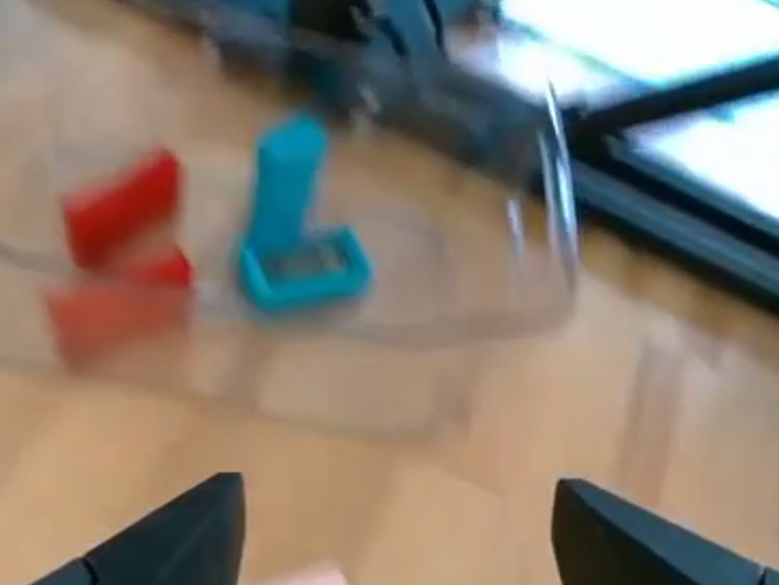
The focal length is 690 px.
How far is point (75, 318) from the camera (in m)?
0.309
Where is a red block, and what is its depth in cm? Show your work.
Position in the image: (120, 209)
Opposite edges: (110, 179), (138, 237)
Size in the image = √((138 - 110)² + (237 - 179)²) = 64 px
Physical size ≈ 3.1 cm
Depth = focal length · physical size / size in the image = 690 · 3.1 / 64 = 33.4 cm
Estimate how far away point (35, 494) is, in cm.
27.7
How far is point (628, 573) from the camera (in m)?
0.082
